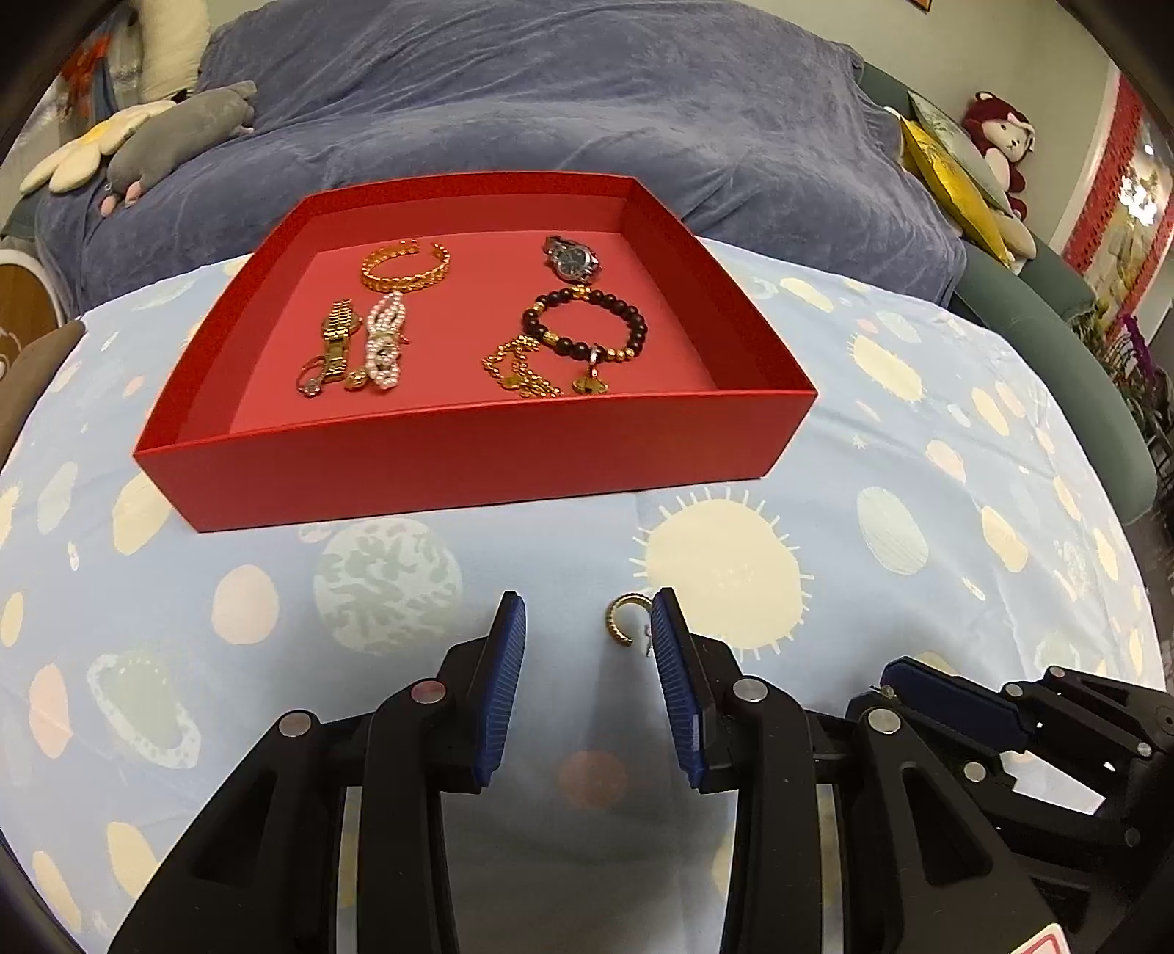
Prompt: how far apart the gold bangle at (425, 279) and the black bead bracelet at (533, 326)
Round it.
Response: 3 inches.

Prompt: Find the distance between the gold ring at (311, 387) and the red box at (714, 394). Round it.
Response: 7 inches.

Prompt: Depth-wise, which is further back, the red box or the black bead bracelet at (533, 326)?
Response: The black bead bracelet.

